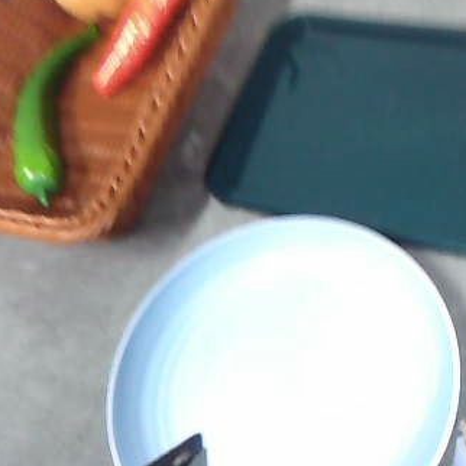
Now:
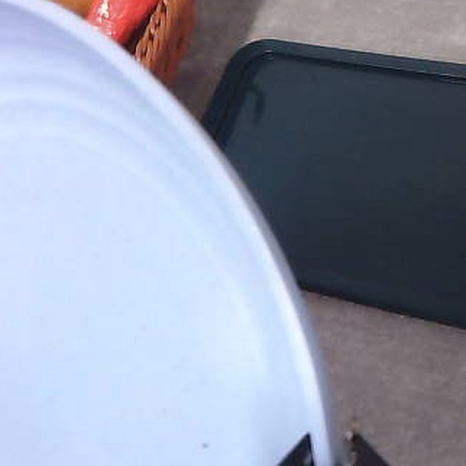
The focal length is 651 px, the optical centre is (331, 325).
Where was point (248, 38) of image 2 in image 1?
[287, 9]
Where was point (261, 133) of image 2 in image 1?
[300, 94]
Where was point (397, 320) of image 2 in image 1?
[427, 256]
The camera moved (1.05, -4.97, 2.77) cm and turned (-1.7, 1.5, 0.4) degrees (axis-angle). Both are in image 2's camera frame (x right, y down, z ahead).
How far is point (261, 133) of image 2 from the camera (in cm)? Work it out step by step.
In image 1: (300, 94)
Lens distortion: small
Without the rotation = (300, 94) rotated by (1.7, -1.5, -0.4) degrees = (281, 72)
Disparity in y = 72 - 133 = -61 px
Pixels from centre = 72 - 325 = -253 px
Depth = (focal length * move down - pixels from centre * move ahead) / disparity = (651 * (-4.97) - (-253) * 2.77) / (-61) = (-3235.47 - (-700.81)) / (-61) = -2534.66 / (-61) = 41.6 cm
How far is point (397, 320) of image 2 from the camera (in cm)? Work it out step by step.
In image 1: (427, 256)
Lens distortion: small
Without the rotation = (427, 256) rotated by (1.7, -1.5, -0.4) degrees = (409, 236)
Disparity in y = 236 - 320 = -84 px
Pixels from centre = 236 - 325 = -89 px
Depth = (focal length * move down - pixels from centre * move ahead) / disparity = (651 * (-4.97) - (-89) * 2.77) / (-84) = (-3235.47 - (-246.53)) / (-84) = -2988.94 / (-84) = 35.6 cm
